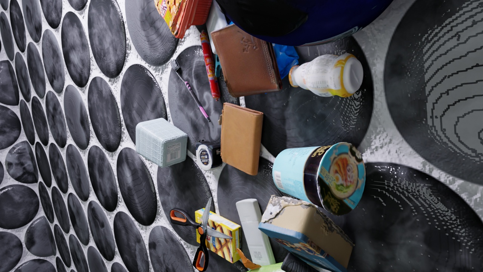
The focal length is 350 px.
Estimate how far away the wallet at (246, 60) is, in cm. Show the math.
Opposite edges: (233, 24), (255, 94)
Physical size across the view: about 12.2 cm
Size in the image = sqrt((255 - 233)^2 + (94 - 24)^2) = 73 px
Distance from the camera = focal length * physical size / size in the image = 350 * 12.2 / 73 = 58.5 cm
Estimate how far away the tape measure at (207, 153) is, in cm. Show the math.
Opposite edges: (206, 140), (206, 170)
Physical size across the view: about 6.9 cm
Size in the image = 170 - 140 = 30 px
Distance from the camera = focal length * physical size / size in the image = 350 * 6.9 / 30 = 80.5 cm
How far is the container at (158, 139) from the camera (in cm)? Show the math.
Opposite edges: (135, 142), (187, 142)
Physical size across the view: about 13.4 cm
Size in the image = 187 - 135 = 52 px
Distance from the camera = focal length * physical size / size in the image = 350 * 13.4 / 52 = 90.2 cm
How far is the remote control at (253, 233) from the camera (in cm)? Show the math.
Opposite edges: (245, 199), (264, 265)
Physical size across the view: about 14.9 cm
Size in the image = sqrt((264 - 245)^2 + (265 - 199)^2) = 69 px
Distance from the camera = focal length * physical size / size in the image = 350 * 14.9 / 69 = 75.6 cm
